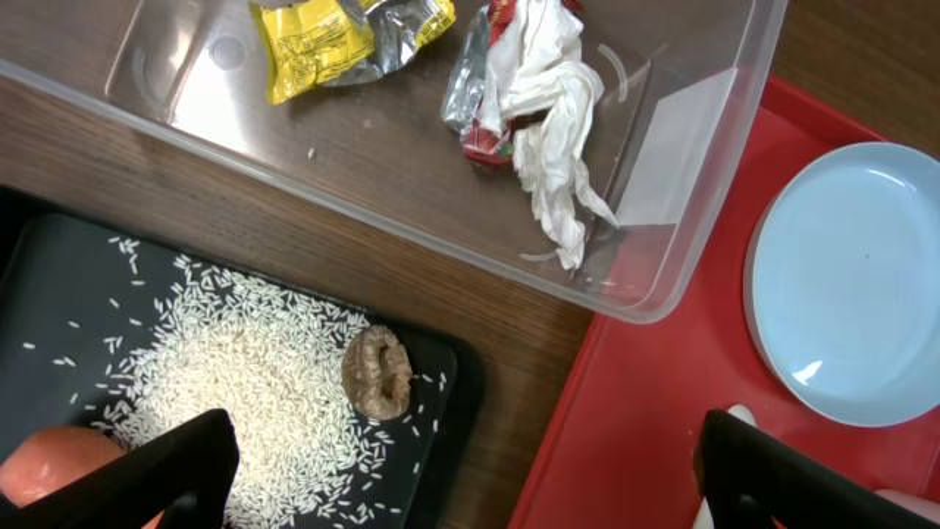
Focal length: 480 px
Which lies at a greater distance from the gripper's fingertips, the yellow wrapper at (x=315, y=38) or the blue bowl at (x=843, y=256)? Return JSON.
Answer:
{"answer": "blue bowl"}
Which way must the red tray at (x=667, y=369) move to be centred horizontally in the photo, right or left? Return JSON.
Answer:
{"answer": "left"}
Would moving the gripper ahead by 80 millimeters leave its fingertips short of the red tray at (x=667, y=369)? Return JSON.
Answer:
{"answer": true}
